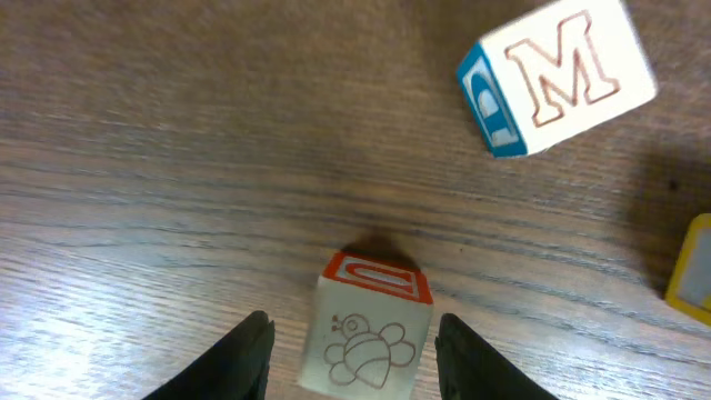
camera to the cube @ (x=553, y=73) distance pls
8.3 cm from the camera.
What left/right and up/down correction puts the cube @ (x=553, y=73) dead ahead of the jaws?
Go 4.7 cm right and 6.3 cm up.
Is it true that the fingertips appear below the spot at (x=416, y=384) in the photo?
No.
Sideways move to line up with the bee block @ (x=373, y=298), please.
My estimate is 0.6 cm right.
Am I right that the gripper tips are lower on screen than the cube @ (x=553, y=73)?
Yes.
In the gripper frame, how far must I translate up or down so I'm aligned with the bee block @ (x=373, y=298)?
Estimate: 1.0 cm up.
